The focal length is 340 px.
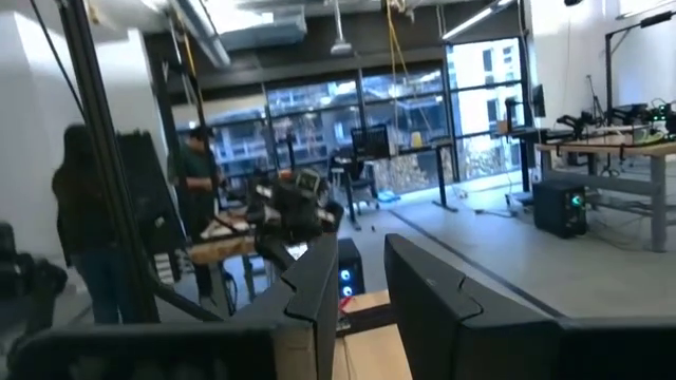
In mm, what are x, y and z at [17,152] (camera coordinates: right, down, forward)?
(-2912, -334, 3112)

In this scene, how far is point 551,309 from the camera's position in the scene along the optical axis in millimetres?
2235

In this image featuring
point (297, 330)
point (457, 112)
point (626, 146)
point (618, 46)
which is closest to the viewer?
point (297, 330)

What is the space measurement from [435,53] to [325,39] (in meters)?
1.573

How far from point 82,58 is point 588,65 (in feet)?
16.063

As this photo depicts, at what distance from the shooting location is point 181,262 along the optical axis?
1.869 m

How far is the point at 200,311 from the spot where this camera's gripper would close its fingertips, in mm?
784

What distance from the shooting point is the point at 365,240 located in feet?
13.280

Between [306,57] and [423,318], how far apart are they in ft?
16.826

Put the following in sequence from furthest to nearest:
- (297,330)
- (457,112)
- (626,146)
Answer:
(457,112), (626,146), (297,330)

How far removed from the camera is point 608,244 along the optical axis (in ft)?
9.902

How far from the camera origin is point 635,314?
206.2 centimetres

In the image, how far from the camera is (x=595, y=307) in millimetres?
2191

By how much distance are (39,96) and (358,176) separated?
353.5 centimetres

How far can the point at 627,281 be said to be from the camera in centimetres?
241.0

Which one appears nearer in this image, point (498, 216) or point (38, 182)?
point (38, 182)

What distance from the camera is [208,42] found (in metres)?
3.300

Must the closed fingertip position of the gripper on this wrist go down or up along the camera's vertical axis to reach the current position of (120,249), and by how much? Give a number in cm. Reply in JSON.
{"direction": "down", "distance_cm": 10.9}

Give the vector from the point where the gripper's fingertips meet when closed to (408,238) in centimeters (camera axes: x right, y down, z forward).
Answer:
(81.0, 54.0, 383.3)

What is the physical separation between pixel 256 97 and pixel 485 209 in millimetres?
3471

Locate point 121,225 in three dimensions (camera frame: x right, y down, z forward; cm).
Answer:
(-44.5, 7.5, 70.9)

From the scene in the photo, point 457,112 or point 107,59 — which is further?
point 457,112

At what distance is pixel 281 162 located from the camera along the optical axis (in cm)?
495.0

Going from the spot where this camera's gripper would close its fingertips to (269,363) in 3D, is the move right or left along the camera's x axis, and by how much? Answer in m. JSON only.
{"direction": "left", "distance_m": 0.018}

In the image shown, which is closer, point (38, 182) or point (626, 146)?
point (626, 146)

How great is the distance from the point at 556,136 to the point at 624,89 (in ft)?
2.942

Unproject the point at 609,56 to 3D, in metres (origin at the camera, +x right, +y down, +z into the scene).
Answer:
(3.060, -1.485, 3.808)
